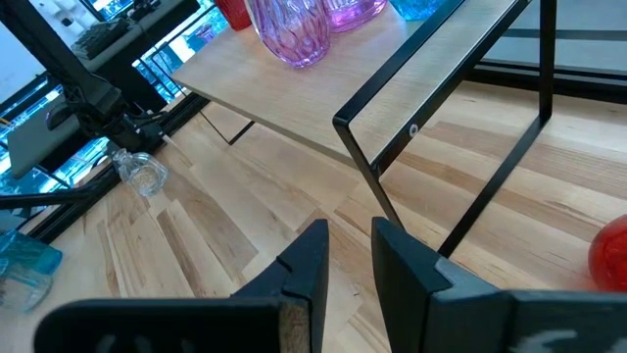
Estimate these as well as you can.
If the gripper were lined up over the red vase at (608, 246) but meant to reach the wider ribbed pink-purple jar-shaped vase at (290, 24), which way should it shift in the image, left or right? left
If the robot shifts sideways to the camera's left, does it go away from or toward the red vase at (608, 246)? away from
